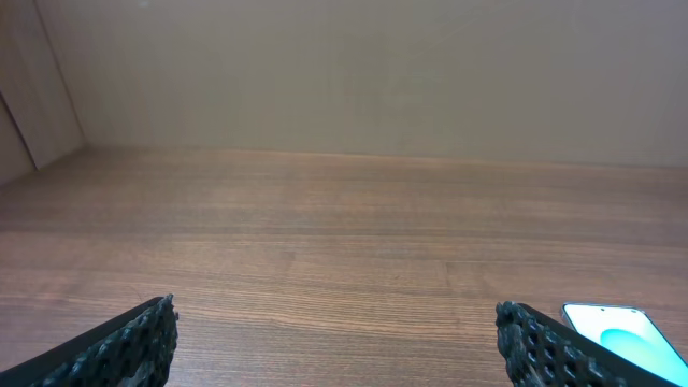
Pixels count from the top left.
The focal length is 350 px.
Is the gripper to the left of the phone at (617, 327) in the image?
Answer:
yes
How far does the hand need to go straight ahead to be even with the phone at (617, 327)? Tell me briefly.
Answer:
Looking down the gripper's axis, the fingertips are behind the phone at (617, 327) by 0.144 metres.
